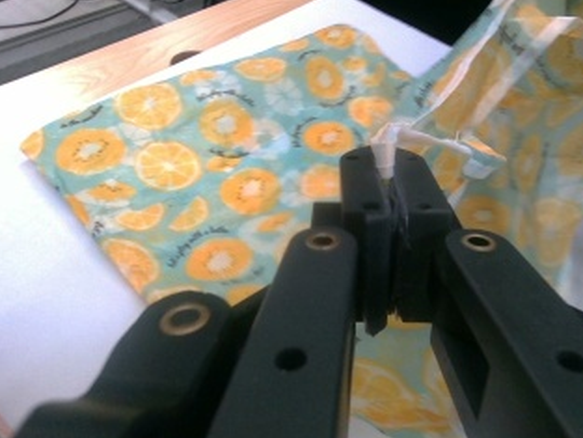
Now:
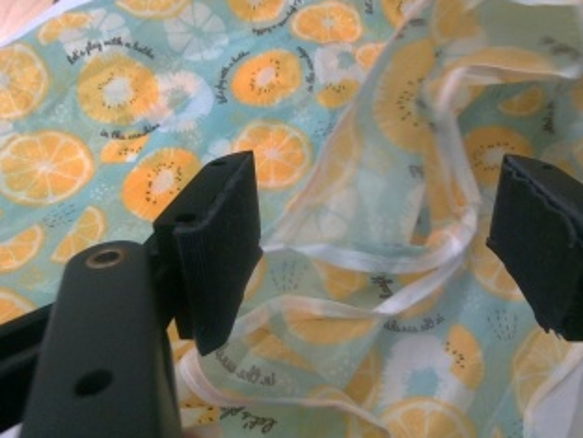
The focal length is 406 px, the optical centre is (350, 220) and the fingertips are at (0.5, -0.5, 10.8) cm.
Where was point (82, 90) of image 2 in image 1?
[202, 119]
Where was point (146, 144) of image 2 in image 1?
[239, 163]
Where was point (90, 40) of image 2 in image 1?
[214, 88]
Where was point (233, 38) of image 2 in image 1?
[307, 105]
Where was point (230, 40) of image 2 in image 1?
[304, 106]
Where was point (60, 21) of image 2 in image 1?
[195, 73]
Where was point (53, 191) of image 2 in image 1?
[172, 182]
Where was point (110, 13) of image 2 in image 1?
[229, 74]
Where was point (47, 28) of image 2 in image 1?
[186, 76]
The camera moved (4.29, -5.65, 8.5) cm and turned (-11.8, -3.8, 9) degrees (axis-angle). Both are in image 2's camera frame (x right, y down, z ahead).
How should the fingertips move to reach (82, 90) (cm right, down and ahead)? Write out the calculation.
Match in image 1: (202, 119)
Lens distortion: small
Without the rotation = (202, 119) rotated by (11.8, 3.8, -9) degrees = (201, 52)
Disparity in x = 201 − 82 = 119 px
Pixels from centre = 201 − 350 = -149 px
Depth = (focal length × move right − pixels from centre × move ahead) / disparity = (406 × 4.29 − (-149) × 8.5) / 119 = (1741.74 − (-1266.5)) / 119 = 3008.24 / 119 = 25.3 cm
Right of the camera ≈ -16.9 cm
Down from the camera ≈ -8.2 cm
From the fingertips = (right, down, depth) − fingertips = (-16.9, -8.2, 25.3) − (0.5, -0.5, 10.8) = (-17.4, -7.7, 14.5) cm
If I closed now, would that point be between the fingertips? no
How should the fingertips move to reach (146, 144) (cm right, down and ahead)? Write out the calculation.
Match in image 1: (239, 163)
Lens distortion: small
Without the rotation = (239, 163) rotated by (11.8, 3.8, -9) degrees = (249, 93)
Disparity in x = 249 − 146 = 103 px
Pixels from centre = 249 − 350 = -101 px
Depth = (focal length × move right − pixels from centre × move ahead) / disparity = (406 × 4.29 − (-101) × 8.5) / 103 = (1741.74 − (-858.5)) / 103 = 2600.24 / 103 = 25.2 cm
Right of the camera = (x − centre x) × depth / focal length = (146 − 350) × 25.2 / 406 = -12.7 cm
Down from the camera = (y − centre y) × depth / focal length = (144 − 220) × 25.2 / 406 = -4.7 cm
From the fingertips = (right, down, depth) − fingertips = (-12.7, -4.7, 25.2) − (0.5, -0.5, 10.8) = (-13.2, -4.2, 14.4) cm
If I closed now, would that point be between the fingertips? no
